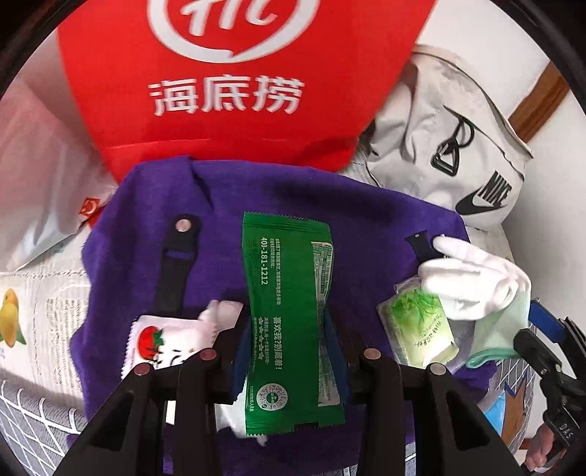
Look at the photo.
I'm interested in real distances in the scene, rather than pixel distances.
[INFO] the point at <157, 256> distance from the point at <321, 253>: 11.6 centimeters
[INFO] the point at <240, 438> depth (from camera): 10.3 centimeters
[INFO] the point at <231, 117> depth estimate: 12.7 centimeters
